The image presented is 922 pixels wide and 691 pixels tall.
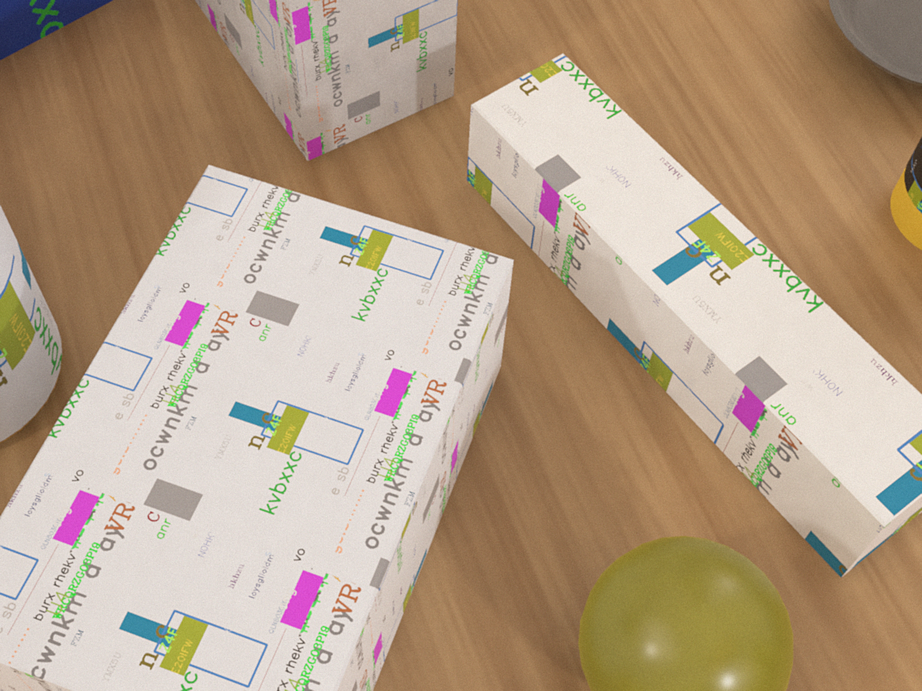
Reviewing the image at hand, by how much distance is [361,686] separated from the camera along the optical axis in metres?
0.33

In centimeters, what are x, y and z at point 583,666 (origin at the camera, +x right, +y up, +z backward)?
(3.3, -8.5, -33.3)

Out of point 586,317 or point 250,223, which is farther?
point 586,317

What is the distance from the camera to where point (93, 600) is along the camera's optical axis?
0.30 metres

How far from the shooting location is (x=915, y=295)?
1.411 ft

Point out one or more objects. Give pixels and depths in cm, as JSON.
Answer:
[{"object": "box", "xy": [704, 309], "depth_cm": 37.5}]

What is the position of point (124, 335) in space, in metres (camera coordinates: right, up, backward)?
(-0.091, 0.003, -0.339)

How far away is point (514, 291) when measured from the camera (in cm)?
42.6

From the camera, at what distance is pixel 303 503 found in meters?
0.32

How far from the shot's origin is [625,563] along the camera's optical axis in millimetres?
331

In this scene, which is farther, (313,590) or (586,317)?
(586,317)

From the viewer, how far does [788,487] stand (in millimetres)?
374

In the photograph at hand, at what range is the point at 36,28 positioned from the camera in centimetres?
47.1

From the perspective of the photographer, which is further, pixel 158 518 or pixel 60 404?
pixel 60 404

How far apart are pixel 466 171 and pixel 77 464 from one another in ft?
0.62

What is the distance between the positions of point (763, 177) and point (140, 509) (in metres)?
0.26

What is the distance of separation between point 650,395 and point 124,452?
0.563ft

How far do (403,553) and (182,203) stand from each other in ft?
0.57
